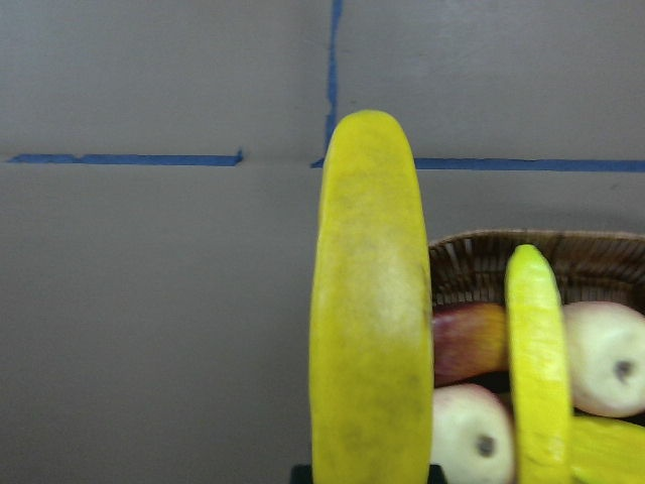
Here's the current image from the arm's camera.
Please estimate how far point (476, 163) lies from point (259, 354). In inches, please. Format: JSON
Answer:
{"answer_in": 10.3}
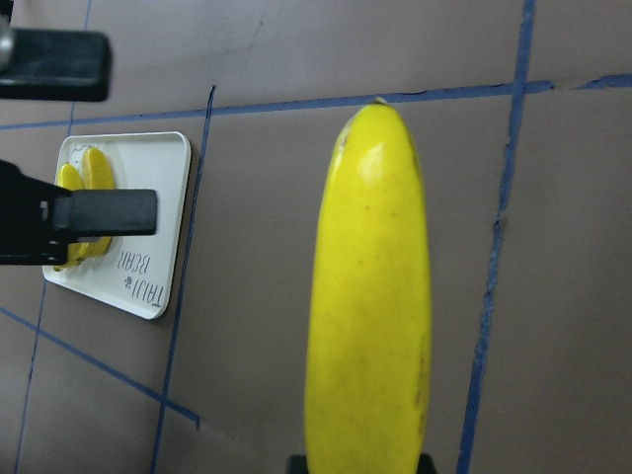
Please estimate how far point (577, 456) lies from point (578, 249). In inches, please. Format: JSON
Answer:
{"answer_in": 6.0}
